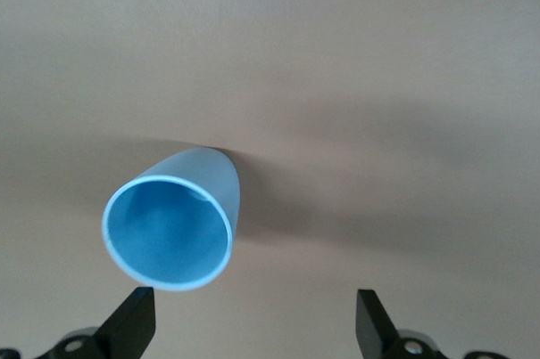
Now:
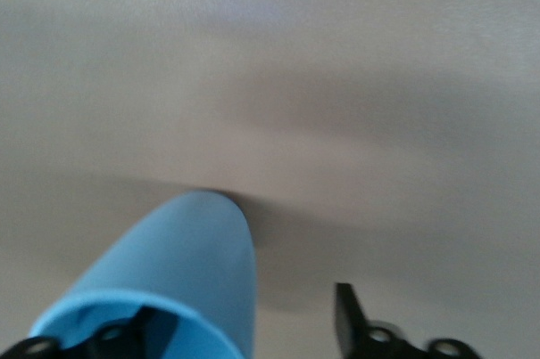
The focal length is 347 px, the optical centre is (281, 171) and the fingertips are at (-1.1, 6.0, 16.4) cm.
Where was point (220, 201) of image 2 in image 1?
[219, 154]
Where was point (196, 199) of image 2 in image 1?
[199, 151]
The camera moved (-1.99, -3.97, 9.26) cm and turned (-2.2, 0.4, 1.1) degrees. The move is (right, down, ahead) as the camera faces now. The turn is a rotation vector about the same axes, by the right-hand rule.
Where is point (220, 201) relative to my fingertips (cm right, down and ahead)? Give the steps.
Same point in image 1: (219, 154)
Lens distortion: small
Corrected for the turn = (219, 154) rotated by (2.2, -0.4, -1.1) degrees = (216, 142)
Disparity in y = 142 - 201 = -59 px
Pixels from centre = 142 - 171 = -29 px
Depth = (focal length * move down - pixels from centre * move ahead) / disparity = (347 * (-3.97) - (-29) * 9.26) / (-59) = (-1377.59 - (-268.54)) / (-59) = -1109.05 / (-59) = 18.8 cm
Right of the camera = (x - centre x) * depth / focal length = (220 - 281) * 18.8 / 347 = -3.3 cm
Down from the camera = (y - centre y) * depth / focal length = (201 - 171) * 18.8 / 347 = 1.6 cm
From the fingertips = (right, down, depth) - fingertips = (-3.3, 1.6, 18.8) - (-1.1, 6.0, 16.4) = (-2.2, -4.4, 2.4) cm
Between the fingers? no
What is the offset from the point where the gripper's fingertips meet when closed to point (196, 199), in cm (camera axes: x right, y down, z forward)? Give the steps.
Same point in image 1: (199, 151)
Lens distortion: small
Corrected for the turn = (199, 151) rotated by (2.2, -0.4, -1.1) degrees = (196, 139)
Disparity in y = 139 - 199 = -60 px
Pixels from centre = 139 - 171 = -32 px
Depth = (focal length * move down - pixels from centre * move ahead) / disparity = (347 * (-3.97) - (-32) * 9.26) / (-60) = (-1377.59 - (-296.32)) / (-60) = -1081.27 / (-60) = 18.0 cm
Right of the camera = (x - centre x) * depth / focal length = (196 - 281) * 18.0 / 347 = -4.4 cm
Down from the camera = (y - centre y) * depth / focal length = (199 - 171) * 18.0 / 347 = 1.5 cm
From the fingertips = (right, down, depth) - fingertips = (-4.4, 1.5, 18.0) - (-1.1, 6.0, 16.4) = (-3.3, -4.5, 1.6) cm
Between the fingers? no
